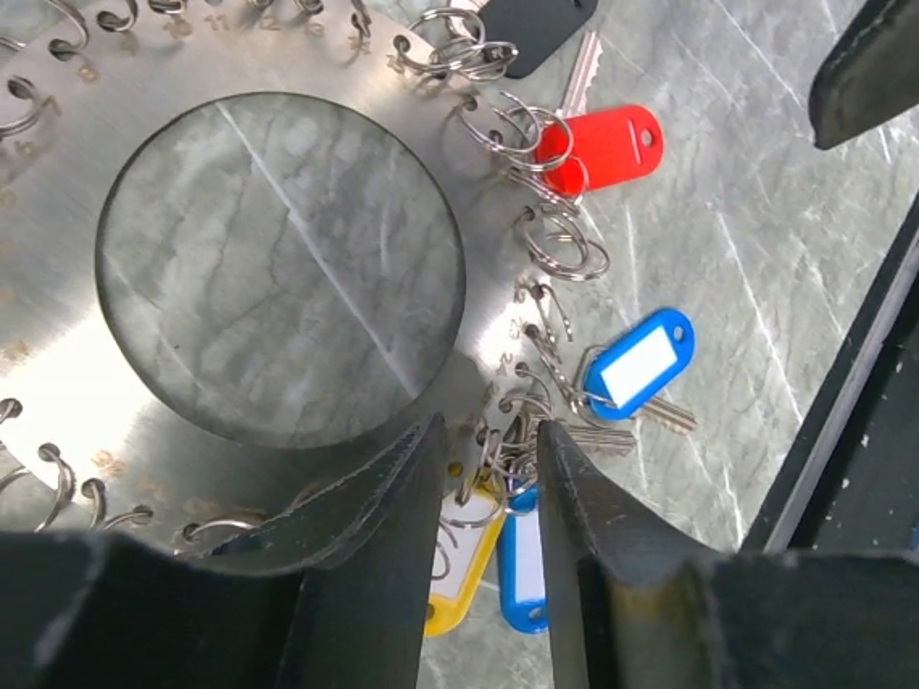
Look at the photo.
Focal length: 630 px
If the blue tag near <636, 368> slid sideways at a constant speed, which way, left or right, would get it out of the photo sooner?
right
Which way, left or right, is the wrong direction to pan the camera to centre the blue tag near <636, 368>?
left
